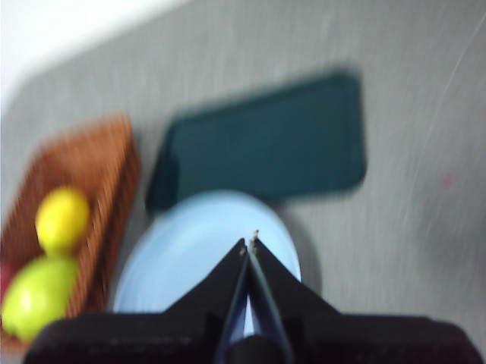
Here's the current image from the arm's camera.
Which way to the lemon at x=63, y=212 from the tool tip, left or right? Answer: left
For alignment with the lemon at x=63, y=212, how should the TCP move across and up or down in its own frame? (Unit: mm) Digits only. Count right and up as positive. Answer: -220, -111
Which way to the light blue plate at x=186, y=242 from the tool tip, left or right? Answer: left
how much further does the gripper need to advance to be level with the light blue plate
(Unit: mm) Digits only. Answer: 218
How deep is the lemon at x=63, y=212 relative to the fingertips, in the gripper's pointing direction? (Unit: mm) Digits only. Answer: 263
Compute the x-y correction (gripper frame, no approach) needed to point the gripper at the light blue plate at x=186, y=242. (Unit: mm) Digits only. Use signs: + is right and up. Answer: -68, -125
